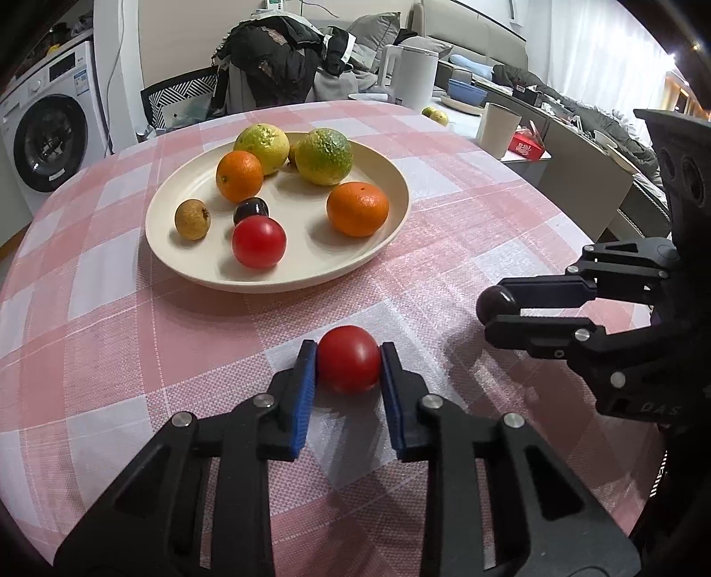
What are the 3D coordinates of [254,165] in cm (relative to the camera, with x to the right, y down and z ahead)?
(-6.8, -8.3, 18.1)

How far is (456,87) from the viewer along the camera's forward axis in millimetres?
838

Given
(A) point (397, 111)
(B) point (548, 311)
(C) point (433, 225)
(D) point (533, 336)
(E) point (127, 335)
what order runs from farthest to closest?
1. (A) point (397, 111)
2. (C) point (433, 225)
3. (B) point (548, 311)
4. (E) point (127, 335)
5. (D) point (533, 336)

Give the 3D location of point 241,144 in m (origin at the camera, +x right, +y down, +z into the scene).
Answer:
(-0.087, -0.111, 0.195)

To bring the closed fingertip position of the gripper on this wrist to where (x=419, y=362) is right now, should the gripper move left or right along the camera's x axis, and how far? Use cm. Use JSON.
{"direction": "right", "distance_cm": 3.8}

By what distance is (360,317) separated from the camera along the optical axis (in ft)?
0.492

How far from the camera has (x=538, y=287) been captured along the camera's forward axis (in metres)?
0.121

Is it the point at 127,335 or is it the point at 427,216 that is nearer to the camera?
the point at 127,335

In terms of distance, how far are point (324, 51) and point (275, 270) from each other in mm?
1280

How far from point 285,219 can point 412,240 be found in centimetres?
9.4

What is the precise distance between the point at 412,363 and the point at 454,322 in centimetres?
3.9

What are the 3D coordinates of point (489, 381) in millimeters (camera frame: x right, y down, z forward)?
(78, 57, 128)

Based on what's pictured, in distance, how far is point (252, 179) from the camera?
18.2cm

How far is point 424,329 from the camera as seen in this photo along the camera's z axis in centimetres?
14.8

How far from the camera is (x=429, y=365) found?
5.27 inches

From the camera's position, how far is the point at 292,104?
92.8 centimetres

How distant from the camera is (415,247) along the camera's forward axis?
0.624 feet

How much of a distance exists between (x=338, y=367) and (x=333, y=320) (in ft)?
0.143

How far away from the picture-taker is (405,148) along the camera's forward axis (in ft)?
1.000

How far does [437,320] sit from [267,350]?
96 millimetres

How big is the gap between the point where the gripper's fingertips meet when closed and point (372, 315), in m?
0.029

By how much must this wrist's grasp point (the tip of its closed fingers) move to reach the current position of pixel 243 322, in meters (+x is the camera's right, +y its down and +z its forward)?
(-0.057, -0.011, 0.011)

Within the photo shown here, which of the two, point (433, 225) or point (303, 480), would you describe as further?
point (433, 225)

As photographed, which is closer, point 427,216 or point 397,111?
point 427,216

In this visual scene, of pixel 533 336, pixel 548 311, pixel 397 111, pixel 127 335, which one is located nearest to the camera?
pixel 533 336

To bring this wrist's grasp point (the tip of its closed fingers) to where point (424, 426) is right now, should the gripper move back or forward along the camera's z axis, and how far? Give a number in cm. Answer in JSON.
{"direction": "back", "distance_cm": 5.9}

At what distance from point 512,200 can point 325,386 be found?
0.901 ft
